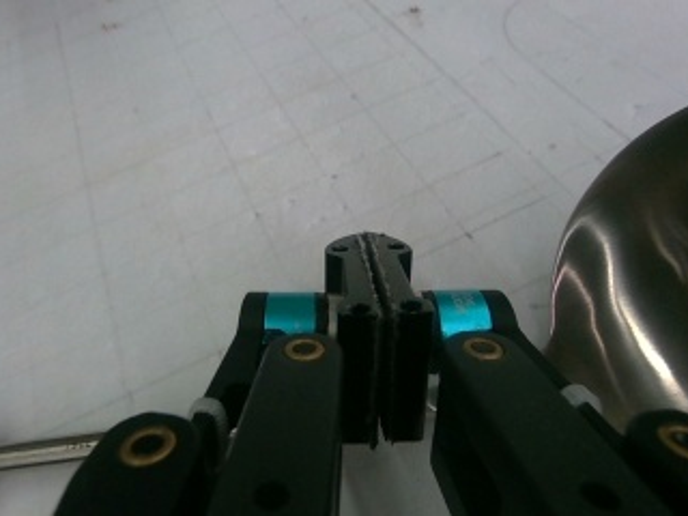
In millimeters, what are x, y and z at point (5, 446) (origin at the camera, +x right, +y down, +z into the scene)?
(-79, 44, 103)

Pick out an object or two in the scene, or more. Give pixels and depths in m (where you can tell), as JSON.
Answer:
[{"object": "shaft", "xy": [22, 452], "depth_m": 0.101}, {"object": "bowl", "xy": [678, 299]}]

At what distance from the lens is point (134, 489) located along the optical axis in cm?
4.8

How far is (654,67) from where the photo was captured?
0.14 meters

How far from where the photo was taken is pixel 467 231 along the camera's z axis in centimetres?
12.0

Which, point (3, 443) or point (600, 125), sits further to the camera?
point (600, 125)

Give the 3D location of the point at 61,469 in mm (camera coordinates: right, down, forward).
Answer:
(-64, 48, 101)

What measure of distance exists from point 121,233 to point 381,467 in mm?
105

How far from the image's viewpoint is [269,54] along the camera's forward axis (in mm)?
179

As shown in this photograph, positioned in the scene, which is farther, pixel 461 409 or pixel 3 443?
pixel 3 443

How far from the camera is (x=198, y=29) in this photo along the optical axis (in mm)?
198

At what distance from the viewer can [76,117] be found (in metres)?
0.18

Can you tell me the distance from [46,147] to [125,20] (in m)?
0.08

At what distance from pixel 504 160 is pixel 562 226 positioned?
0.03 meters

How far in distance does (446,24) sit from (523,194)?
0.276 ft

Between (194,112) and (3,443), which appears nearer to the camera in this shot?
(3,443)

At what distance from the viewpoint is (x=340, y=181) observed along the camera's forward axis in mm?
136

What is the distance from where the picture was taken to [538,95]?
5.66 inches
